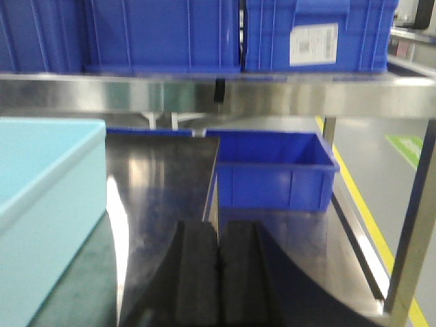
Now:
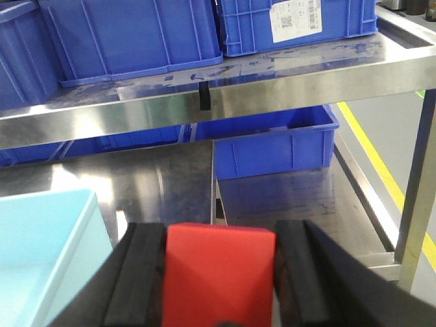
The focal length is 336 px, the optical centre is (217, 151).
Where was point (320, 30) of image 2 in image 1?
[334, 60]
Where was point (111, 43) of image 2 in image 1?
[140, 39]
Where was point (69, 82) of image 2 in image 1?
[93, 66]
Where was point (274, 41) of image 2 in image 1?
[291, 62]
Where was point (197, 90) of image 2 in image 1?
[213, 82]
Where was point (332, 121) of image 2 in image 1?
[332, 163]
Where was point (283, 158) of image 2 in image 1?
[281, 194]
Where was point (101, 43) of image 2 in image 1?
[131, 38]
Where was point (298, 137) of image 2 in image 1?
[298, 173]
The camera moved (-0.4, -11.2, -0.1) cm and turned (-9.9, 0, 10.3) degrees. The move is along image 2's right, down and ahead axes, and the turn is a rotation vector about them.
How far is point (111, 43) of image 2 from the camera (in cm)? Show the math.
Match in image 1: (140, 39)
Lens distortion: small
With the camera's turn undone = (140, 39) rotated by (9.9, 0, -10.3) degrees = (109, -12)
Shift in y = -12 - 43 = -55 px
Pixels from centre = -12 - 151 = -163 px
Depth = (focal length * move down - pixels from centre * move ahead) / shift = (336 * (-11.2) - (-163) * (-0.1)) / (-55) = (-3763.2 - 16.3) / (-55) = -3779.5 / (-55) = 68.7 cm
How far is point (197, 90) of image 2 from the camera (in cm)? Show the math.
Match in image 1: (213, 82)
Lens distortion: small
With the camera's turn undone = (213, 82) rotated by (9.9, 0, -10.3) degrees = (194, 21)
Shift in y = 21 - 90 = -69 px
Pixels from centre = 21 - 151 = -130 px
Depth = (focal length * move down - pixels from centre * move ahead) / shift = (336 * (-11.2) - (-130) * (-0.1)) / (-69) = (-3763.2 - 13) / (-69) = -3776.2 / (-69) = 54.7 cm
